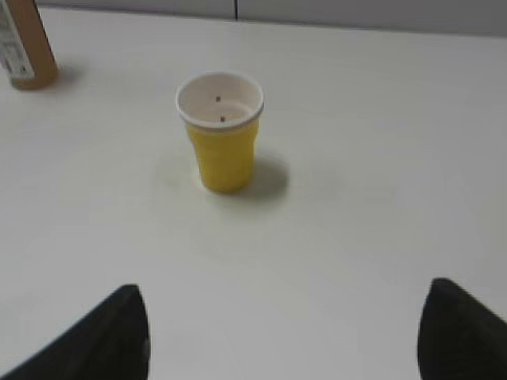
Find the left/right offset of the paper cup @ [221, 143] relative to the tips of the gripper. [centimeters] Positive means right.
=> -5
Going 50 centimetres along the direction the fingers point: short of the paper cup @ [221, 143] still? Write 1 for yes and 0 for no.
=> 0
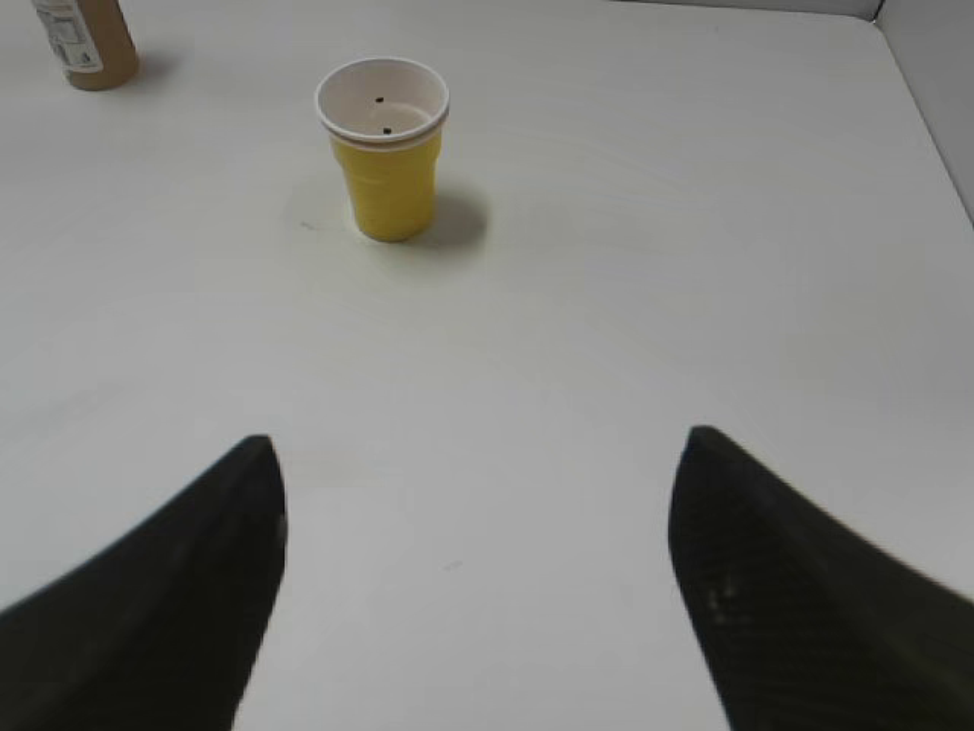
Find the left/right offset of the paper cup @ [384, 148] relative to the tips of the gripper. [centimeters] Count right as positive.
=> -4
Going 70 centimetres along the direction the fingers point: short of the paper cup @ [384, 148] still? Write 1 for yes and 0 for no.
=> 0
